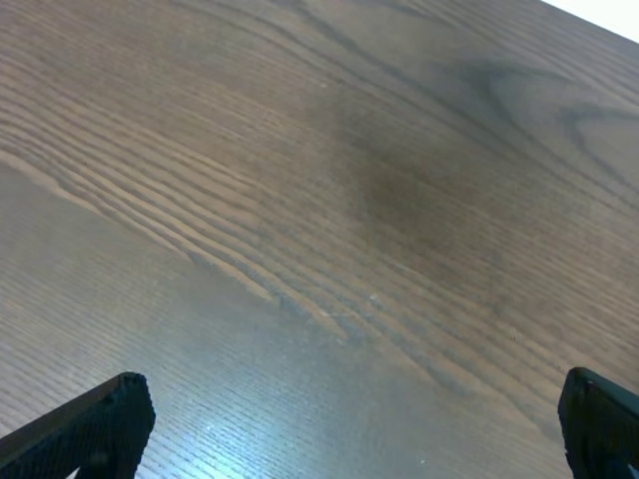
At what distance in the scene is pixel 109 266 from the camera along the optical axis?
34.8cm

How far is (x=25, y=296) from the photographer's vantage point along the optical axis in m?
0.345

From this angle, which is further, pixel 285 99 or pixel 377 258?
pixel 285 99

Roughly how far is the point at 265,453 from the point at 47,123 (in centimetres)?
32.1

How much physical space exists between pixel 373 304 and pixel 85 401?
0.271 metres

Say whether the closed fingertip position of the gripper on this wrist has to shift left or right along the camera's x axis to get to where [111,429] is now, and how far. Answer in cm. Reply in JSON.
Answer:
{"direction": "left", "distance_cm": 4.4}

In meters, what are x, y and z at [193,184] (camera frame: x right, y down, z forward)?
(-0.102, -0.045, 0.359)

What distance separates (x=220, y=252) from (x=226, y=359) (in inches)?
3.27

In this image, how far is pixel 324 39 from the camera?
382 millimetres

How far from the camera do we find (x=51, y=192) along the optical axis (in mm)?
361

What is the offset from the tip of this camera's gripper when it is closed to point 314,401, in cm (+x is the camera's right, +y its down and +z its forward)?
(-0.8, 8.7, 22.8)

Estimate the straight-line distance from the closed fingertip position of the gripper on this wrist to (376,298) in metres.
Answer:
0.245

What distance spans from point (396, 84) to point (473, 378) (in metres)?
0.251

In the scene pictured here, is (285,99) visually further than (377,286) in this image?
Yes

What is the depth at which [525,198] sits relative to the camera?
348 mm

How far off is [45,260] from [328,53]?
0.287 m

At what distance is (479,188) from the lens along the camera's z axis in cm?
35.1

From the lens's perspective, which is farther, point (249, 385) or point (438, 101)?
point (438, 101)

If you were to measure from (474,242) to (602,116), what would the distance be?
165 mm

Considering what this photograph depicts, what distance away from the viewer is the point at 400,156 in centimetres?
35.9

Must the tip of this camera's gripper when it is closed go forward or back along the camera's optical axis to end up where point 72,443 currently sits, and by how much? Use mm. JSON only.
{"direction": "back", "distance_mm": 22}

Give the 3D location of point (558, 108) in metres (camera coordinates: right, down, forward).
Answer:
(0.208, -0.114, 0.363)

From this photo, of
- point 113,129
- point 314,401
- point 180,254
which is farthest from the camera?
point 113,129

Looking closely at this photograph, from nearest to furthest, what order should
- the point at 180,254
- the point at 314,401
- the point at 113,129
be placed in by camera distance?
the point at 314,401 → the point at 180,254 → the point at 113,129

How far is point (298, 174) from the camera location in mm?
358

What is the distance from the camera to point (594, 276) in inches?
13.15

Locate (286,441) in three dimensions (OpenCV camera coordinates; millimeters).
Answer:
(-23, 148, 318)
